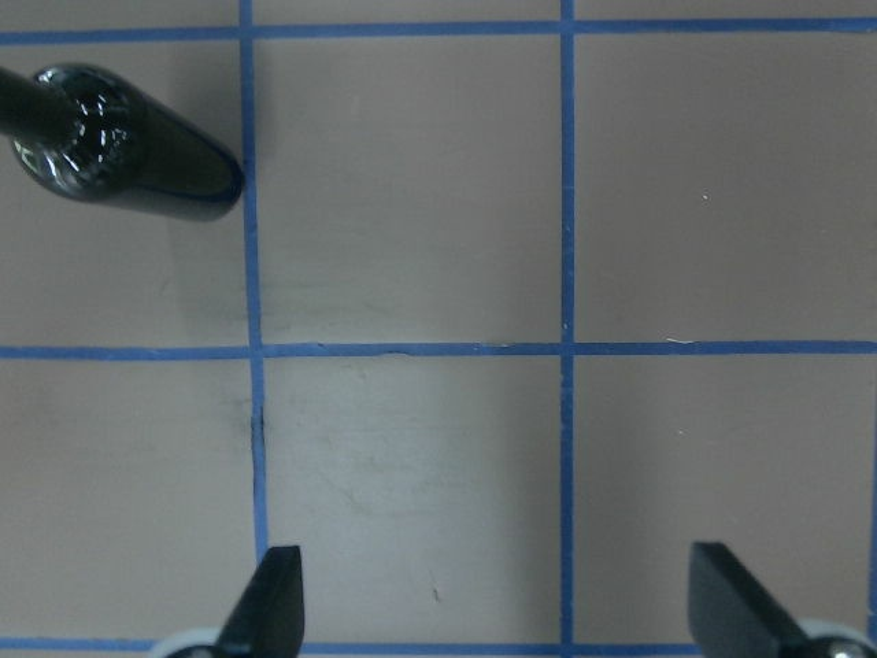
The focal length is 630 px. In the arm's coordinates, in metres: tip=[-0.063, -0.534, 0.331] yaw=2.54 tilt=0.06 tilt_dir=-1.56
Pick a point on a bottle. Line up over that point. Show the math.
Bottle: at (99, 143)
Spot straight below the gripper: (473, 380)
Gap right in the image ≈ -0.186 m
Gap up in the image ≈ 0.144 m
Image right, in the arm's axes = (cos(yaw), sin(yaw)) = (cos(2.54), sin(2.54)) = (-0.824, 0.566)
Image up, in the arm's axes = (-sin(yaw), cos(yaw)) = (-0.566, -0.824)
Move = gap right × image right + gap up × image up = -0.186 × (-0.824, 0.566) + 0.144 × (-0.566, -0.824) = (0.072, -0.224) m
New position = tip + move = (-0.063, -0.534) + (0.072, -0.224) = (0.009, -0.758) m
Distance to move = √(0.072² + (-0.224)²) = 0.235 m
Lined up before moving (within 0.02 m)? 0.235 ≥ 0.02, so no
